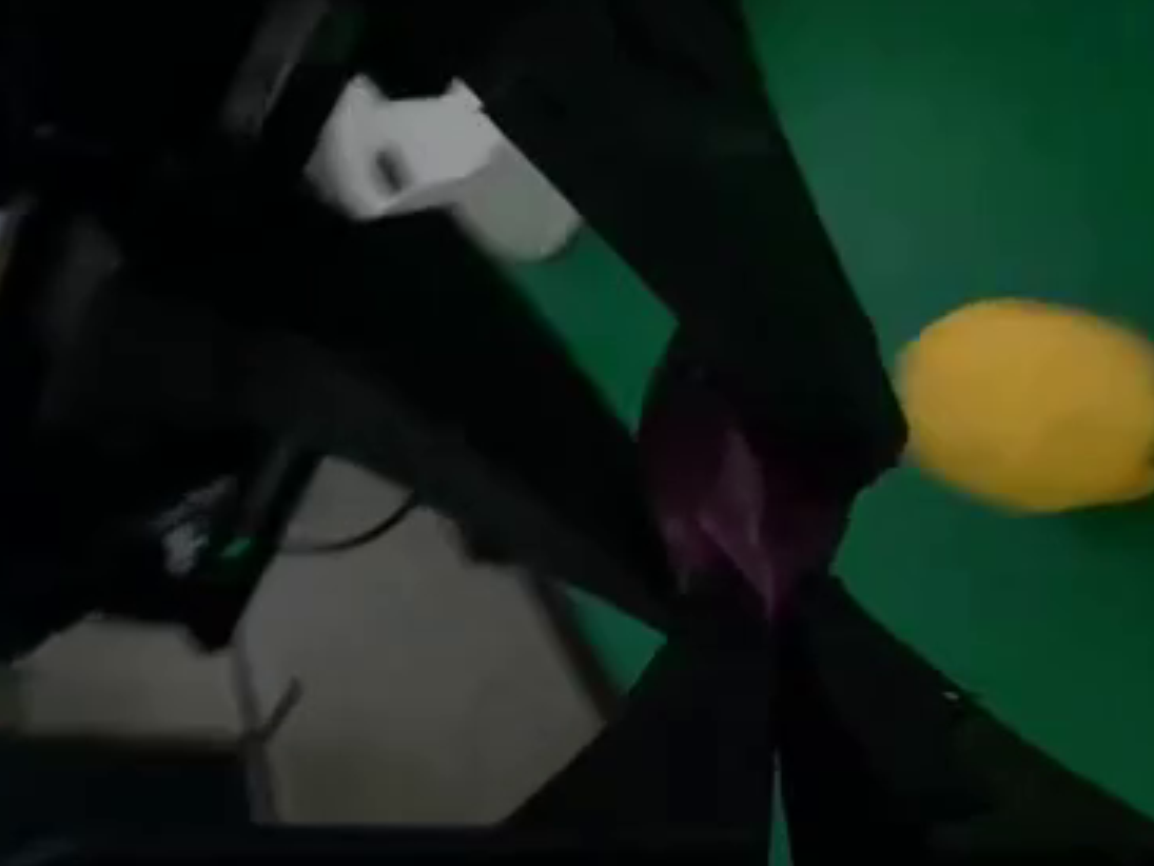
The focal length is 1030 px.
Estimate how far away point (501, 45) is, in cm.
9.7
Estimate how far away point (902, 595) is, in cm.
29.6
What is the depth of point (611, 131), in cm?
9.9
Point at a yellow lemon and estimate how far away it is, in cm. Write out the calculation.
Pixel: (1035, 406)
Opposite edges: (1038, 301), (1038, 513)
Apparent size = 513 - 301 = 212 px
Actual size ≈ 4.9 cm
Depth = focal length × actual size / apparent size = 1030 × 4.9 / 212 = 23.8 cm
